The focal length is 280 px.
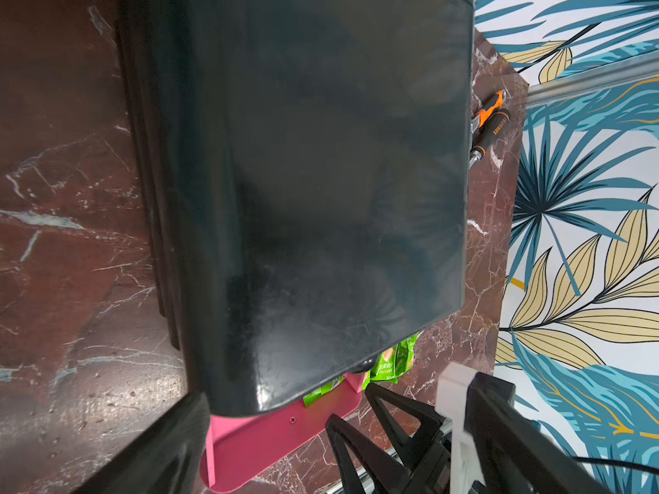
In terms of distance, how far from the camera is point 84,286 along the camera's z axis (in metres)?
0.219

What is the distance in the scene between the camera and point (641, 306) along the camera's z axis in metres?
0.537

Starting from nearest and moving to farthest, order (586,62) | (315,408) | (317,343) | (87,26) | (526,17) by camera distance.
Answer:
1. (317,343)
2. (87,26)
3. (315,408)
4. (526,17)
5. (586,62)

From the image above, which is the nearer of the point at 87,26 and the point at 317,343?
the point at 317,343

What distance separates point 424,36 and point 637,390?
0.793 meters

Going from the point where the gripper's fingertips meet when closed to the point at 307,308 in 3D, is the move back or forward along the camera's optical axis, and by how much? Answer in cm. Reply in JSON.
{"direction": "forward", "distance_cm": 2.6}

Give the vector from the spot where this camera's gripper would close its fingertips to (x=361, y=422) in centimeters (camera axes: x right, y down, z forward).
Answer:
(4.7, 20.5, 33.1)

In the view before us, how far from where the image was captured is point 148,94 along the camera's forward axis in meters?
0.105

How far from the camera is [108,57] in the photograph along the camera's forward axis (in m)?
0.212

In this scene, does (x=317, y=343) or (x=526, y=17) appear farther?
(x=526, y=17)

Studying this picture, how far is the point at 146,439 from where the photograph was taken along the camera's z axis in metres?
0.071

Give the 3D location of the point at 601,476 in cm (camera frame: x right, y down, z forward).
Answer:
(59.2, 46.7, 58.1)

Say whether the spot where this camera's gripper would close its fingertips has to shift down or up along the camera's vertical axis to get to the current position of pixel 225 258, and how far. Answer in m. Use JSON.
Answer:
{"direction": "up", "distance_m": 0.046}

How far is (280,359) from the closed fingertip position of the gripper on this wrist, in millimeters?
32

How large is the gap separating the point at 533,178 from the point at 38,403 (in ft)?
3.047

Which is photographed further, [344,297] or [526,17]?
[526,17]

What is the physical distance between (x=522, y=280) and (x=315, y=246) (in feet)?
2.595

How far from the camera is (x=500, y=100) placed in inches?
21.72

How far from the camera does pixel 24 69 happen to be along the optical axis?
0.620 feet

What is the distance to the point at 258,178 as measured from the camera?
10.6 centimetres

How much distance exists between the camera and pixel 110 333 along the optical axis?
0.232m

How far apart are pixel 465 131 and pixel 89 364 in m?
0.326

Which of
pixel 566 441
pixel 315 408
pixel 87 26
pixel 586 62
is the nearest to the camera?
pixel 87 26

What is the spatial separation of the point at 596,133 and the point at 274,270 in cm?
82.7

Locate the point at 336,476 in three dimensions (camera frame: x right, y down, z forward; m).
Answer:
(0.011, 0.318, 0.408)

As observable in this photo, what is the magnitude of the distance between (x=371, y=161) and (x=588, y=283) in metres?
0.745

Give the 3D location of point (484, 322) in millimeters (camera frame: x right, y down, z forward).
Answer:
(371, 170, 651)
